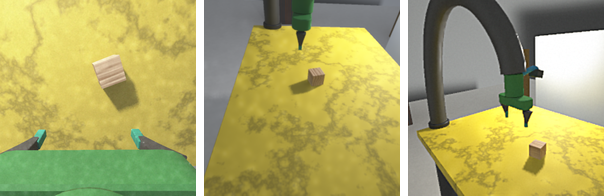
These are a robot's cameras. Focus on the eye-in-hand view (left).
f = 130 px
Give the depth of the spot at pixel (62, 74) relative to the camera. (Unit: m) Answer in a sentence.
The camera is separated from the spot at pixel (62, 74) by 0.225 m.
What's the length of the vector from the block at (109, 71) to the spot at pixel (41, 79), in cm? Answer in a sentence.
The vector from the block at (109, 71) to the spot at pixel (41, 79) has a length of 12.1 cm.
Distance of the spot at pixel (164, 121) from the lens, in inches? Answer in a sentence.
From where the picture was taken, the spot at pixel (164, 121) is about 11.0 in away.
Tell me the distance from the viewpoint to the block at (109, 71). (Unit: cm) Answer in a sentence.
Seen from the camera, the block at (109, 71) lies at a depth of 19.4 cm.
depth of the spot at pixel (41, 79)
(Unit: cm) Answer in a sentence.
The spot at pixel (41, 79) lies at roughly 22.3 cm from the camera.
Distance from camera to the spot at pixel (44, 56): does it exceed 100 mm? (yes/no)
yes
